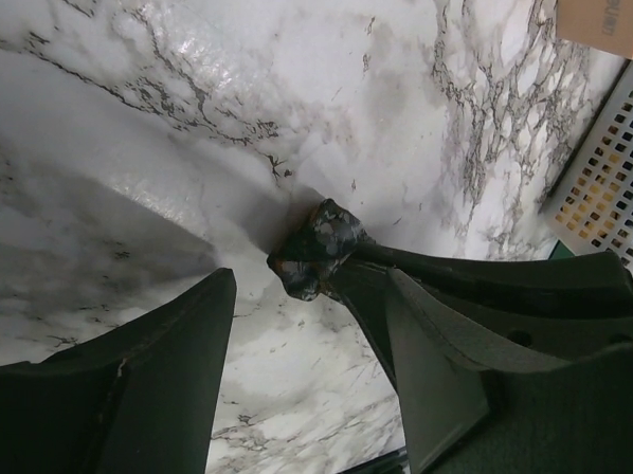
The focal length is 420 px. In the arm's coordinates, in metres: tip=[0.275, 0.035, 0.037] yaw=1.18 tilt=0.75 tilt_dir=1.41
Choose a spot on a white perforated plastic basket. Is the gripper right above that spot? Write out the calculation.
White perforated plastic basket: at (606, 204)
Going straight down, the gripper lands at: (297, 266)
Gap right in the picture ≈ 0.320 m
Gap up in the picture ≈ -0.119 m (as if seen from straight overhead; perspective puts the point's pixel above the landing spot)
Picture right, in the arm's axes = (cos(yaw), sin(yaw)) = (cos(1.18), sin(1.18)) = (0.381, 0.925)
Picture up, in the arm's axes = (-sin(yaw), cos(yaw)) = (-0.925, 0.381)
Move = gap right * picture right + gap up * picture up = 0.320 * (0.381, 0.925) + (-0.119) * (-0.925, 0.381) = (0.232, 0.251) m
New position = tip + move = (0.275, 0.035) + (0.232, 0.251) = (0.507, 0.286) m
Distance to move = sqrt(0.232^2 + 0.251^2) = 0.342 m
Lined up (within 0.02 m)? 0.342 >= 0.02, so no
